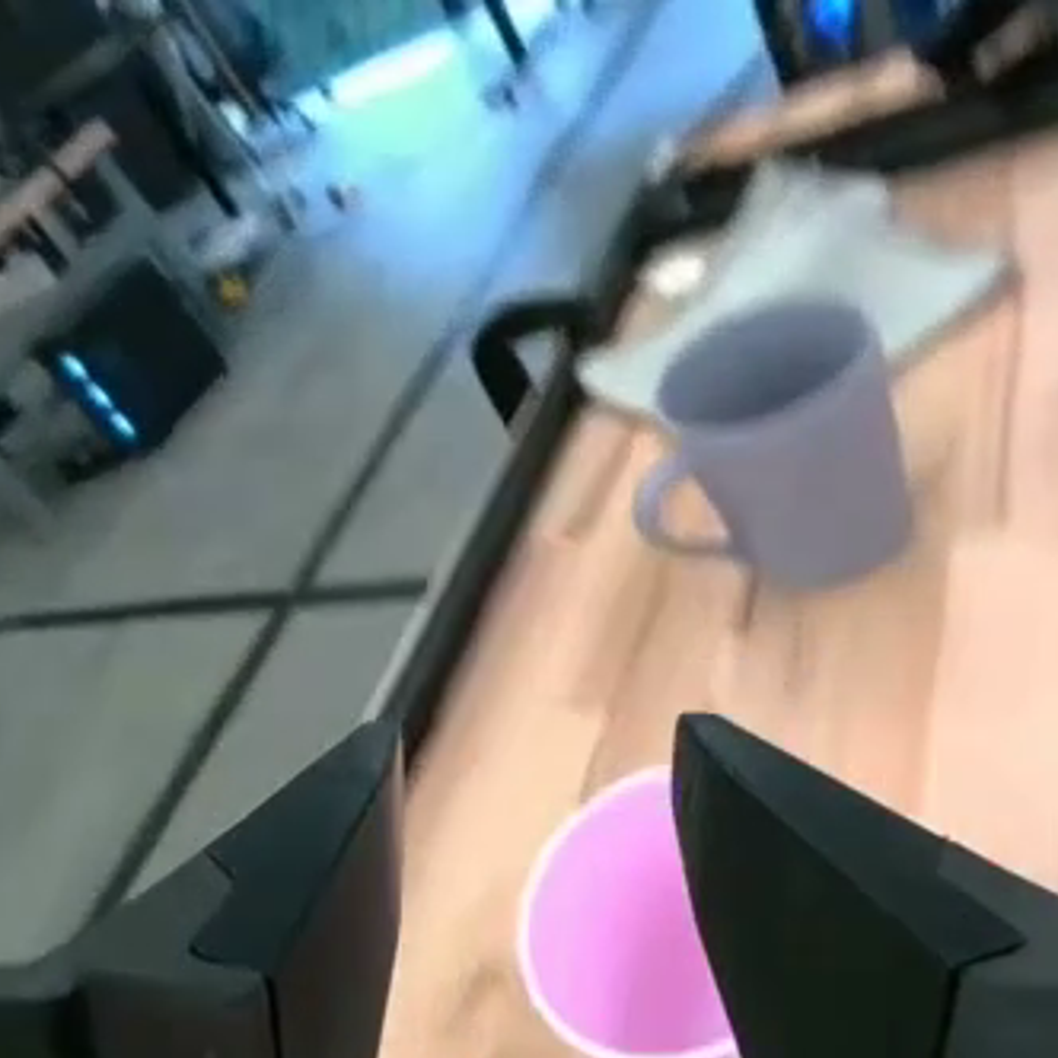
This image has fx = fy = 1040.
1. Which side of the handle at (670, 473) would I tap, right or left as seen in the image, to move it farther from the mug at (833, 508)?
right
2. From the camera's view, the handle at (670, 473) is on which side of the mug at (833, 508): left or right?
left
